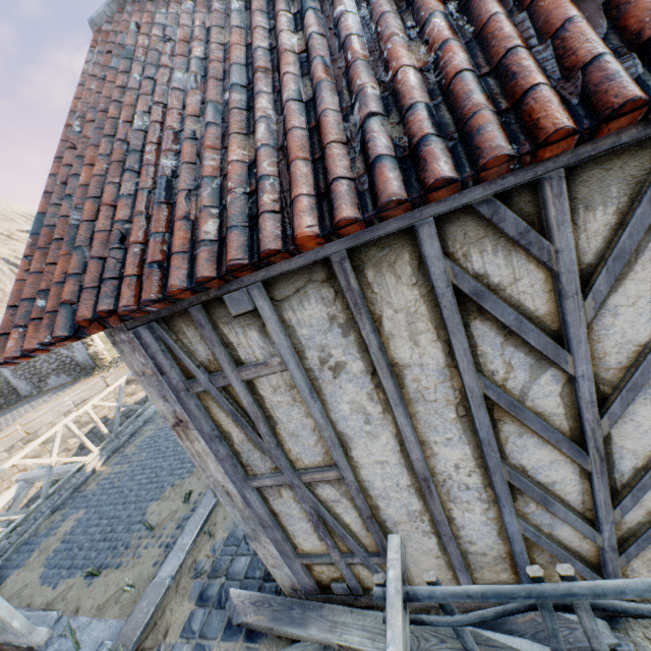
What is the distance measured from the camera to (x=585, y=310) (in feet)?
4.57

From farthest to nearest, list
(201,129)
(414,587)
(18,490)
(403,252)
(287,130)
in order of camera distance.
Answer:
(18,490), (201,129), (414,587), (287,130), (403,252)

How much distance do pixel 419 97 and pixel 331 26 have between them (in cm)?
99

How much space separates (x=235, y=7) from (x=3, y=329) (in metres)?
2.86

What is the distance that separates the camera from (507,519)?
6.51 feet

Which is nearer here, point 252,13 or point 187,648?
point 252,13

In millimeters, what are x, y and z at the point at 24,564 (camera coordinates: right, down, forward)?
(-4664, 3701, 5051)

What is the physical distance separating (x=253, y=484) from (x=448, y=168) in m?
2.35

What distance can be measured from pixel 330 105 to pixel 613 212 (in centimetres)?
129

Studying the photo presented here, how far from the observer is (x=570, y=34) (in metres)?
1.12

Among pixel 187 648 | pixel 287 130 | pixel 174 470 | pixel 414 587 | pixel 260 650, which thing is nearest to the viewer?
pixel 287 130

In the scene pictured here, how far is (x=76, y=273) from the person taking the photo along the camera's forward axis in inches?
83.2

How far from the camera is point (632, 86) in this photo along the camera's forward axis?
976 mm

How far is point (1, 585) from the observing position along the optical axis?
15.8 ft

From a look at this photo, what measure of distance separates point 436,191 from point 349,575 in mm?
2871

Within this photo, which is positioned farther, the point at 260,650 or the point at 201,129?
the point at 260,650

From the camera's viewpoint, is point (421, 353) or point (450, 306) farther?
point (421, 353)

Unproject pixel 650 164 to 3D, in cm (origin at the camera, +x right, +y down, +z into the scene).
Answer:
(116, -58, 117)

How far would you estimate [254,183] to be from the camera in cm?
169

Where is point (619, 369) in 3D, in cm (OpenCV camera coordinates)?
(135, 20, 149)

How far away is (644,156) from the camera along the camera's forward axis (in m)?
1.16

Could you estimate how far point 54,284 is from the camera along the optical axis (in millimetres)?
2178

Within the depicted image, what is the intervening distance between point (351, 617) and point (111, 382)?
51.9 feet
